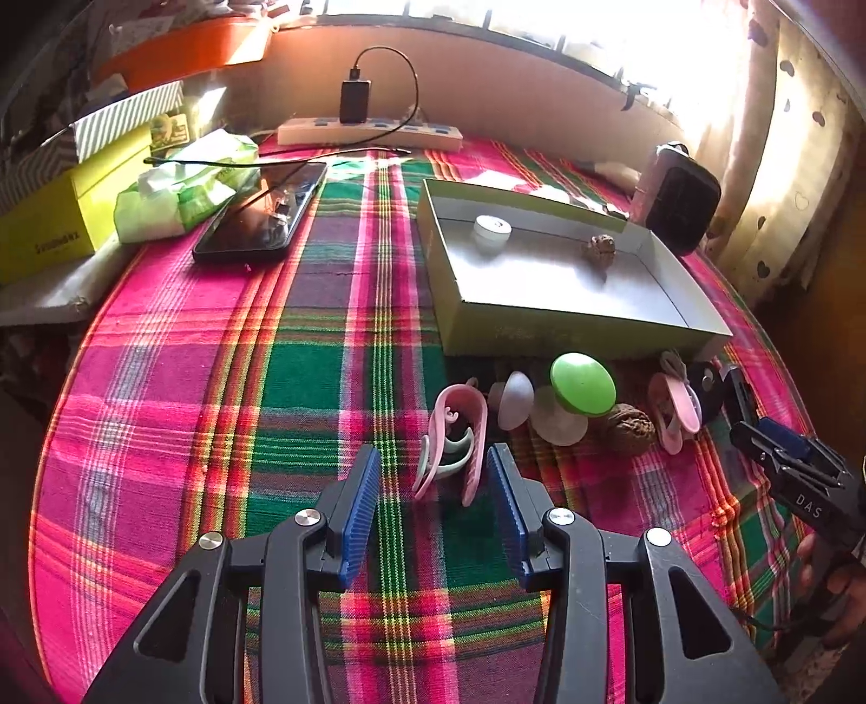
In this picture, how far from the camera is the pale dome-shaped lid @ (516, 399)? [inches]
5.3 in
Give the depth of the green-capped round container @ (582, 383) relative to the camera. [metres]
0.133 m
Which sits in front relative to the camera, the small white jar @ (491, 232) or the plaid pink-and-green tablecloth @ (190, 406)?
the plaid pink-and-green tablecloth
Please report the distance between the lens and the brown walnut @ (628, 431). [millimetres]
134 mm
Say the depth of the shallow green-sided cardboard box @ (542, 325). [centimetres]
15.4 cm
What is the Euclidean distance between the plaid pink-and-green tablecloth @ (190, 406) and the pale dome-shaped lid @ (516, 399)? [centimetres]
14.9 cm
